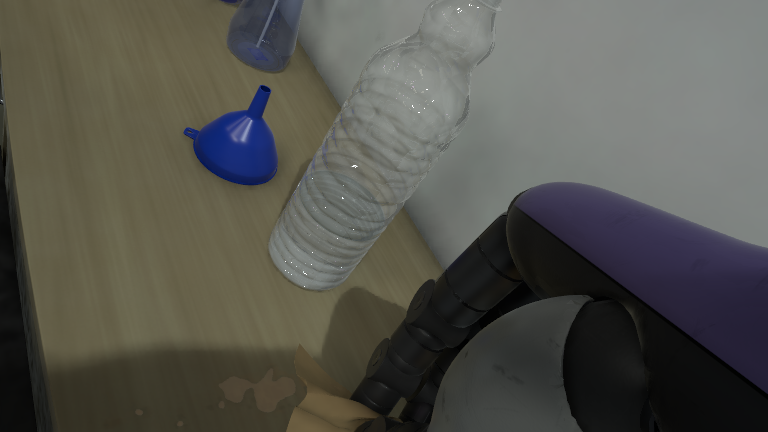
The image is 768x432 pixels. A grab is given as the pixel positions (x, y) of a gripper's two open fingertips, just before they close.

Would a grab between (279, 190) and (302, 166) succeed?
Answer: No

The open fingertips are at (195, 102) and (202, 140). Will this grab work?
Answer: No

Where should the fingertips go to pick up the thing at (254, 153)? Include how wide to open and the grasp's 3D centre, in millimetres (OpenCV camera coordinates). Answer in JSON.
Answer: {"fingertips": [[227, 108], [279, 118]], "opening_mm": 55, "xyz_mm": [-130, -102, 484]}

